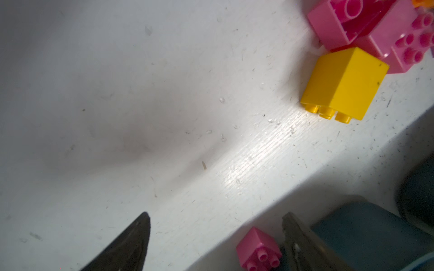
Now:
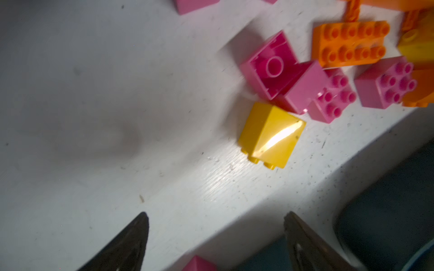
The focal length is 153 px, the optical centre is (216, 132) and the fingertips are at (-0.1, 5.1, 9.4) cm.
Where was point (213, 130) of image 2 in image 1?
[276, 90]
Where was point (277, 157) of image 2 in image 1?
[355, 107]
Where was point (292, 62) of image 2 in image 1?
[372, 1]
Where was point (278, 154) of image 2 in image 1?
[357, 103]
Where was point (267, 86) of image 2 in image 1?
[345, 29]
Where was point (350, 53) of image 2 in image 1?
out of view
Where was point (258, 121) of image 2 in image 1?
[333, 70]
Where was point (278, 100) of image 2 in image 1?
[356, 43]
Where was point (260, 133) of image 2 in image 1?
[339, 80]
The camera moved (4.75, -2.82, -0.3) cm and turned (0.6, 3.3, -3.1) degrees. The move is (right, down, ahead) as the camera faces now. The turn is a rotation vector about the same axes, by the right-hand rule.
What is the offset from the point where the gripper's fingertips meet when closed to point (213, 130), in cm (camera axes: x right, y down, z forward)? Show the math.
Same point in image 1: (276, 90)
Lens distortion: small
Without the rotation = (276, 90) rotated by (-0.6, -3.3, 3.1) degrees = (268, 96)
Shift in x = 268 - 213 = 55 px
Pixels from centre = 268 - 216 = 52 px
Depth = (focal length × move right - pixels from centre × move ahead) / shift = (153 × 4.75 - 52 × (-0.3)) / 55 = (726.75 - (-15.6)) / 55 = 742.35 / 55 = 13.5 cm
Right of the camera = (x - centre x) × depth / focal length = (213 - 216) × 13.5 / 153 = -0.3 cm
Down from the camera = (y - centre y) × depth / focal length = (130 - 132) × 13.5 / 153 = -0.2 cm
From the fingertips = (right, down, depth) - fingertips = (-0.3, -0.2, 13.5) - (-0.1, 5.1, 9.4) = (-0.2, -5.3, 4.1) cm
Would the fingertips close on that exact spot? no
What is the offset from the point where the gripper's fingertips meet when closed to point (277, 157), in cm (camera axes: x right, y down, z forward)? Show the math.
Same point in image 1: (355, 107)
Lens distortion: small
Without the rotation = (355, 107) rotated by (-0.6, -3.3, 3.1) degrees = (341, 117)
Shift in x = 341 - 277 = 64 px
Pixels from centre = 341 - 216 = 125 px
Depth = (focal length × move right - pixels from centre × move ahead) / shift = (153 × 4.75 - 125 × (-0.3)) / 64 = (726.75 - (-37.5)) / 64 = 764.25 / 64 = 11.9 cm
Right of the camera ≈ 4.8 cm
Down from the camera ≈ 1.8 cm
From the fingertips = (right, down, depth) - fingertips = (4.8, 1.8, 11.9) - (-0.1, 5.1, 9.4) = (4.9, -3.3, 2.5) cm
Would the fingertips close on that exact spot? no
